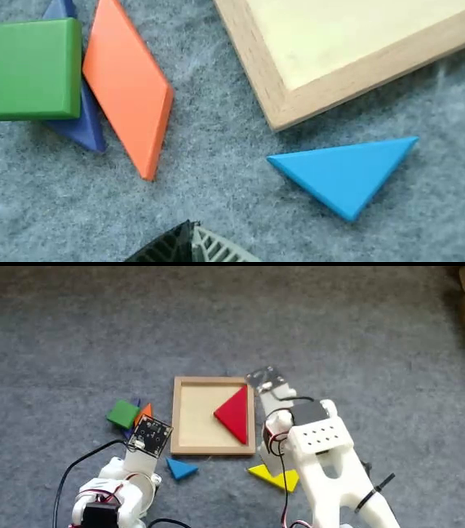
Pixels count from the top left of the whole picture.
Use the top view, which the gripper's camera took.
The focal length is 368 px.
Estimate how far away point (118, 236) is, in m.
0.14
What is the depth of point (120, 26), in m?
0.13
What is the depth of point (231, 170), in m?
0.13
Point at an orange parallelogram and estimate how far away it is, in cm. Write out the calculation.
Position in the image: (126, 81)
Edges: (97, 99), (157, 65)
Size in pixels = sqrt((157 - 97)**2 + (99 - 65)**2) = 69 px
Actual size ~ 2.5 cm
Depth = focal length * actual size / size in pixels = 368 * 2.5 / 69 = 13.3 cm
